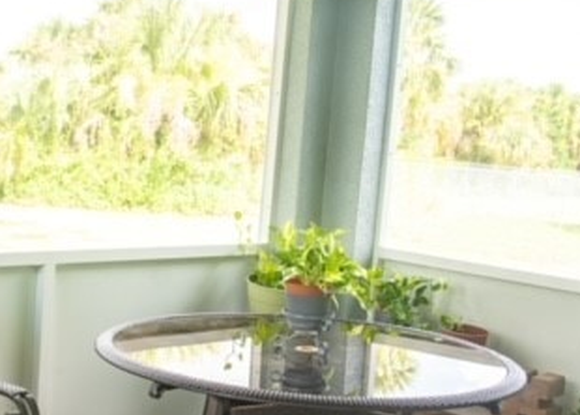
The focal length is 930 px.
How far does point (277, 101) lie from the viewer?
461 centimetres

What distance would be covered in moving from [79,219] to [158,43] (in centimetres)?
86

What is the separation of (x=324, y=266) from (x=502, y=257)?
3.57 feet

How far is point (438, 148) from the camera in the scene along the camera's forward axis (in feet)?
14.9

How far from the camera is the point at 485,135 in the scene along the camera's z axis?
14.4 ft

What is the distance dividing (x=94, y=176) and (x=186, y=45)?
0.75 metres

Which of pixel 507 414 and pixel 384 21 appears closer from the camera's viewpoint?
pixel 507 414

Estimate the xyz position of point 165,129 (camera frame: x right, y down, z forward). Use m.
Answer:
(-0.56, -0.35, 4.20)

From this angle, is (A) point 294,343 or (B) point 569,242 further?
(B) point 569,242

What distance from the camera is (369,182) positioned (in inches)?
182

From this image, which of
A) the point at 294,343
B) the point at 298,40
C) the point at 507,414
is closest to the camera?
the point at 294,343

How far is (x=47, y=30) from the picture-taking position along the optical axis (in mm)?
3735

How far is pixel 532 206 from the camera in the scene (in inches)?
166

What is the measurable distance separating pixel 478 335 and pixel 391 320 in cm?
38

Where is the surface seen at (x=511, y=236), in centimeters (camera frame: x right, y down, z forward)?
(100, 13, 427)

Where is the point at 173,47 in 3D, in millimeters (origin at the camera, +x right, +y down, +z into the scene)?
(-525, -715, 4181)

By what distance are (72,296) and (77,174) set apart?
1.69ft

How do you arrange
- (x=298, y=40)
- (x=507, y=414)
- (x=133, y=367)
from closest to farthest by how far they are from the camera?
(x=133, y=367) → (x=507, y=414) → (x=298, y=40)

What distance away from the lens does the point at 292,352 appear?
3147mm

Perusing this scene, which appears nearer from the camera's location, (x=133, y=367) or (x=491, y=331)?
(x=133, y=367)

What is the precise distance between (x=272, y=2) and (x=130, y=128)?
3.39 ft

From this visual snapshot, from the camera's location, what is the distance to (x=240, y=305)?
4.53 metres

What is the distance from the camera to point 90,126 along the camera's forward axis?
3938 mm
